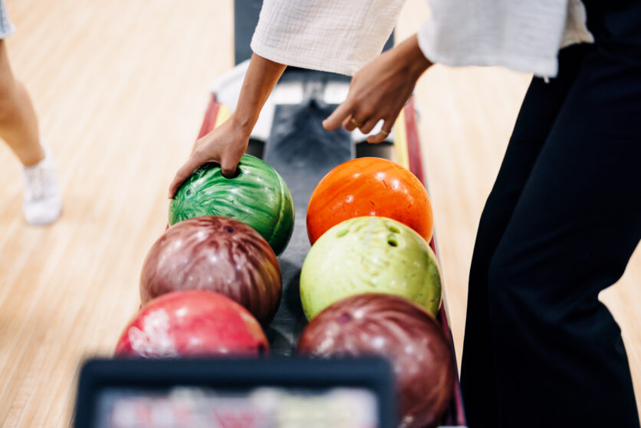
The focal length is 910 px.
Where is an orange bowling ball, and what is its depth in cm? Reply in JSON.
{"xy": [369, 197], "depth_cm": 154.4}
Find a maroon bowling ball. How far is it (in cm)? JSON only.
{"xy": [215, 265], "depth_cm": 134.9}
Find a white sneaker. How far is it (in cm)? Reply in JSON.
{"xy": [41, 192], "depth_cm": 224.5}
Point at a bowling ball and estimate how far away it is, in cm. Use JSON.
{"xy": [192, 328], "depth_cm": 121.0}
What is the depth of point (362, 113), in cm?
127.4
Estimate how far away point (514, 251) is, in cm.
126.7
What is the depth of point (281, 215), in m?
1.569
